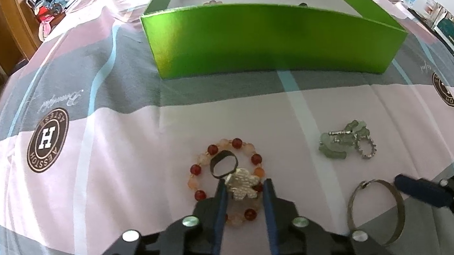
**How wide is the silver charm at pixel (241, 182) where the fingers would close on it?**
1.8 centimetres

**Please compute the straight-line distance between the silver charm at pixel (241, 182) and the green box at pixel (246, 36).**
11.5 centimetres

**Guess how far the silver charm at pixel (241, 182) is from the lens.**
12.2 centimetres

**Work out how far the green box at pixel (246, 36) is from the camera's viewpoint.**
15.1 centimetres

